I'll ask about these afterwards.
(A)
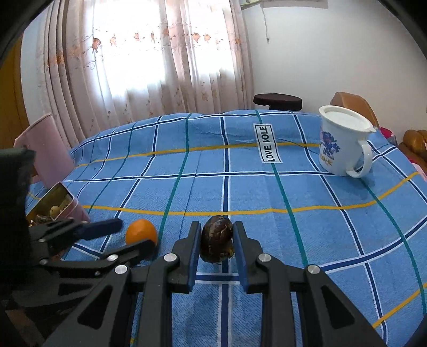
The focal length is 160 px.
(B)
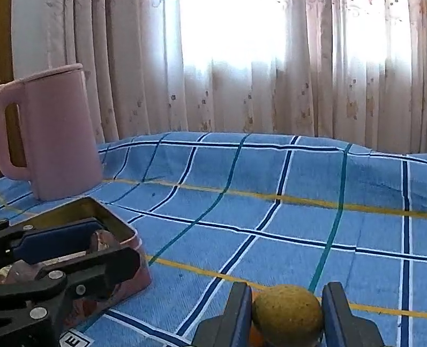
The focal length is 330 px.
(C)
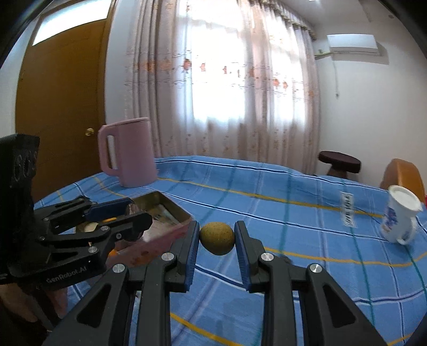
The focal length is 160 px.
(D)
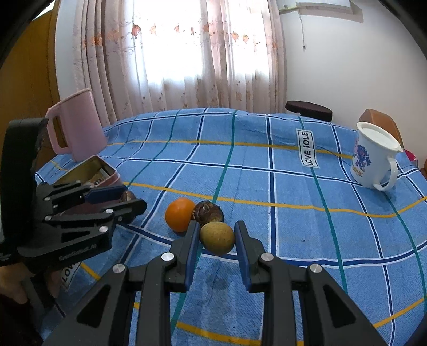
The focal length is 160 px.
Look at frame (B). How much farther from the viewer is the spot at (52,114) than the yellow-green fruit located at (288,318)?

38.7 centimetres.

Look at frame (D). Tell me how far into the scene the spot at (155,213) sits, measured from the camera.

19.9 centimetres.

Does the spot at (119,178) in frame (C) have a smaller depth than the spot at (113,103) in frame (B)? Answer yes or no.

Yes.

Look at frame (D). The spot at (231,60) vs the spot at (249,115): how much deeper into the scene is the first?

89.8 centimetres.

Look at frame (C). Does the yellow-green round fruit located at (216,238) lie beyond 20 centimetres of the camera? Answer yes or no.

No.

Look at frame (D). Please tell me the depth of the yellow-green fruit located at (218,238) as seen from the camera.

10.9 centimetres.

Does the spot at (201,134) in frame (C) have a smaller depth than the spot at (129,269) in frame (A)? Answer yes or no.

No.

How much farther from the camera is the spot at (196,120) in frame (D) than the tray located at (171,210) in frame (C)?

5.2 centimetres.

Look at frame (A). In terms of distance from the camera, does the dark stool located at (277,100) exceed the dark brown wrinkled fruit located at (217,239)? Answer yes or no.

Yes.

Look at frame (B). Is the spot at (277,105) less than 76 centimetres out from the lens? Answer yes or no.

No.

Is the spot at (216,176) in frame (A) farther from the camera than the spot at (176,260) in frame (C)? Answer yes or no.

Yes.

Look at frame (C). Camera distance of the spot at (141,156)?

46.5 centimetres.

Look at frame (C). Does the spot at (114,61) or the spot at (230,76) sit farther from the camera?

The spot at (230,76).

